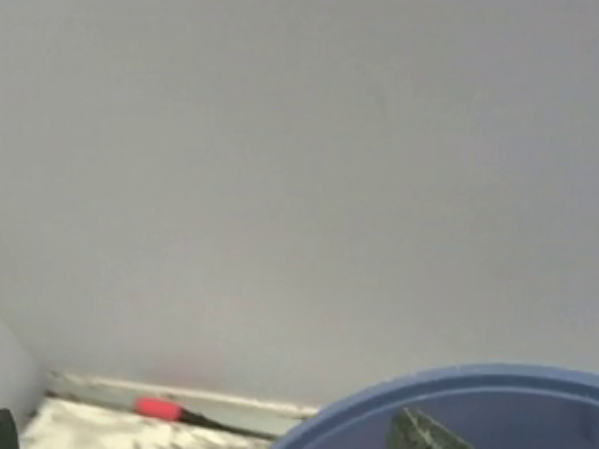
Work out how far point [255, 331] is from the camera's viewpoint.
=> around 67.2 centimetres
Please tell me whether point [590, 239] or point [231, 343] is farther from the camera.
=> point [231, 343]
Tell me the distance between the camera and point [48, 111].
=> around 57.4 centimetres
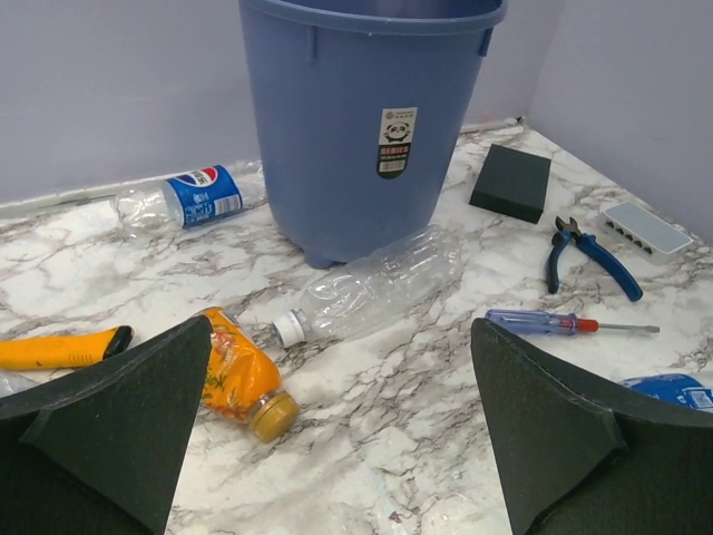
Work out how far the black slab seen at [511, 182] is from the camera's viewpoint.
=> around 64.1 centimetres
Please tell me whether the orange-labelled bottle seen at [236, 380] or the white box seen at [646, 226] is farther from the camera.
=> the white box
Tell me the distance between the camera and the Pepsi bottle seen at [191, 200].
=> around 51.6 centimetres
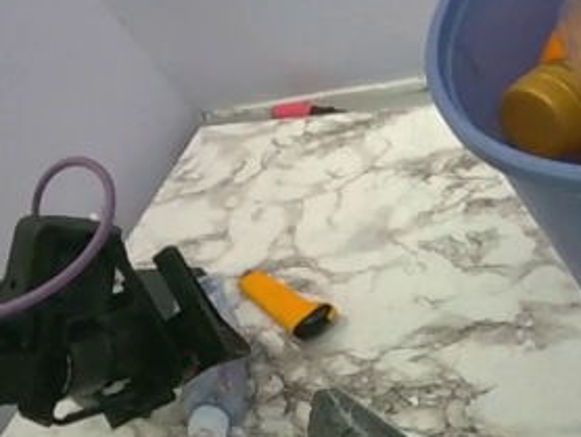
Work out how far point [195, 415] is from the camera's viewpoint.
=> around 64.7 centimetres
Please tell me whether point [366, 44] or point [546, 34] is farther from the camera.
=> point [366, 44]
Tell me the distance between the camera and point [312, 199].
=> around 82.6 centimetres
